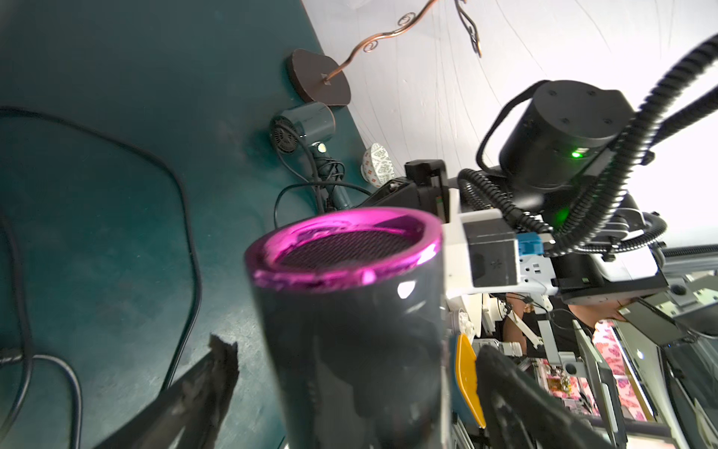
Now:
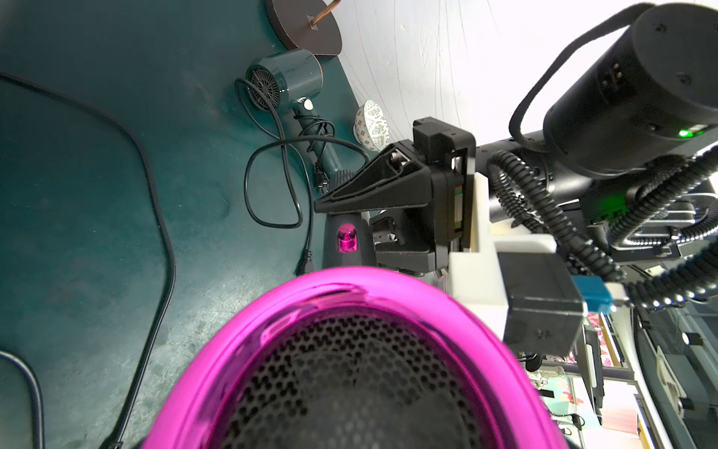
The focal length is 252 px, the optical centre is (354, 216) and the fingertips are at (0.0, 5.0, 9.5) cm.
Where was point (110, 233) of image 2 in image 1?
[151, 258]
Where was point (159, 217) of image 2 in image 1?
[191, 245]
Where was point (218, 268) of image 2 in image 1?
[237, 293]
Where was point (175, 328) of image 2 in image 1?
[197, 349]
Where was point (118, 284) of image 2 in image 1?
[153, 305]
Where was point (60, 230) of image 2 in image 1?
[113, 254]
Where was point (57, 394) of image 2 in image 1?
[94, 405]
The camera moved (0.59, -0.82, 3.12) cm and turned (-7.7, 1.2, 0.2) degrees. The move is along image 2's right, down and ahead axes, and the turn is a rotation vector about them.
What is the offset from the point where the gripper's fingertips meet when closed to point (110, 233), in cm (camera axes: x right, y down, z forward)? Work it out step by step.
Same point in image 1: (151, 258)
Lens distortion: small
With the camera's turn undone = (151, 258) rotated by (7.7, -1.2, -0.2) degrees = (145, 225)
Parallax in x = 145 − 110 = 35 px
Pixels from centre = 145 − 354 = -209 px
Depth = (focal length × move right − pixels from centre × move ahead) ÷ parallax = (252 × 0.59 − (-209) × 3.12) ÷ 35 = (148.68 − (-652.08)) ÷ 35 = 800.76 ÷ 35 = 22.9 cm
Right of the camera = (x − centre x) × depth ÷ focal length = (110 − 354) × 22.9 ÷ 252 = -22.2 cm
Down from the camera = (y − centre y) × depth ÷ focal length = (233 − 216) × 22.9 ÷ 252 = 1.5 cm
Offset = (right, down, depth) − fingertips = (-22.2, 1.5, 22.9) − (0.0, 5.0, 9.5) = (-22.2, -3.5, 13.4) cm
If I closed now, would that point be between the fingertips? no
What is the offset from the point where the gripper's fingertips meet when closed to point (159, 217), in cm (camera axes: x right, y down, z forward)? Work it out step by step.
Same point in image 1: (191, 245)
Lens distortion: small
With the camera's turn undone = (191, 245) rotated by (7.7, -1.2, -0.2) degrees = (185, 212)
Parallax in x = 185 − 159 = 26 px
Pixels from centre = 185 − 354 = -169 px
Depth = (focal length × move right − pixels from centre × move ahead) ÷ parallax = (252 × 0.59 − (-169) × 3.12) ÷ 26 = (148.68 − (-527.28)) ÷ 26 = 675.96 ÷ 26 = 26.0 cm
Right of the camera = (x − centre x) × depth ÷ focal length = (159 − 354) × 26.0 ÷ 252 = -20.1 cm
Down from the camera = (y − centre y) × depth ÷ focal length = (217 − 216) × 26.0 ÷ 252 = 0.1 cm
Offset = (right, down, depth) − fingertips = (-20.1, 0.1, 26.0) − (0.0, 5.0, 9.5) = (-20.1, -4.9, 16.5) cm
If I closed now, would that point be between the fingertips? no
